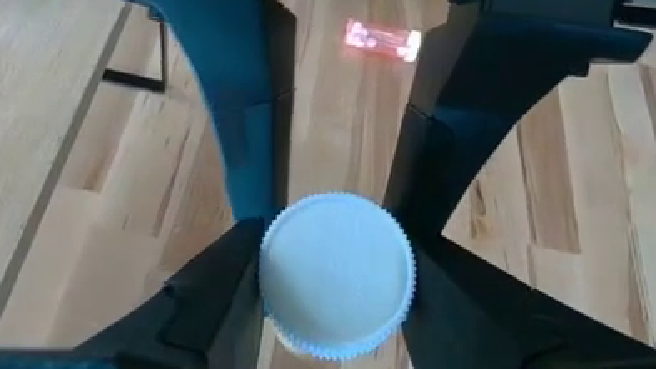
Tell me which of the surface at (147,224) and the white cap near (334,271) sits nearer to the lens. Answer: That's the white cap near (334,271).
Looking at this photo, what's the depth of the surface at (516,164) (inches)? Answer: 17.6 inches or so.
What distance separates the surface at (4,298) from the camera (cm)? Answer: Somewhere near 19.0 centimetres.
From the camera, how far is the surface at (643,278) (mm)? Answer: 427 millimetres.
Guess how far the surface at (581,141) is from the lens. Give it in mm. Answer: About 474 millimetres.
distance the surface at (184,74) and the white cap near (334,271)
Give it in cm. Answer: roughly 36.0 centimetres
